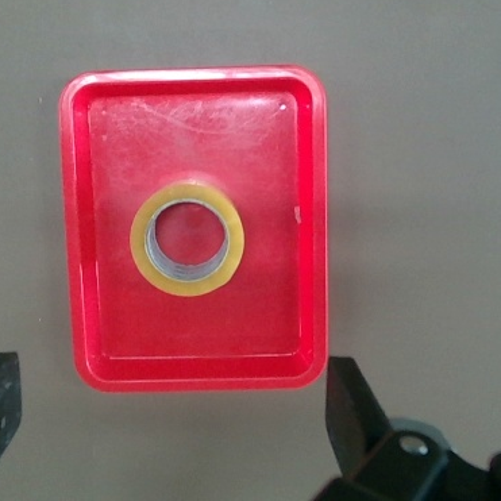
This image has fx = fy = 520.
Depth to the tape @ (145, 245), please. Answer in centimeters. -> 51.1 centimeters
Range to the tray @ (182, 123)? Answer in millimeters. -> 548 millimeters
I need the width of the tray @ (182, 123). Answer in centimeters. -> 26.7 centimeters
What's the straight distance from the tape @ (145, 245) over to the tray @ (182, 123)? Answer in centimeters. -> 13.3 centimeters
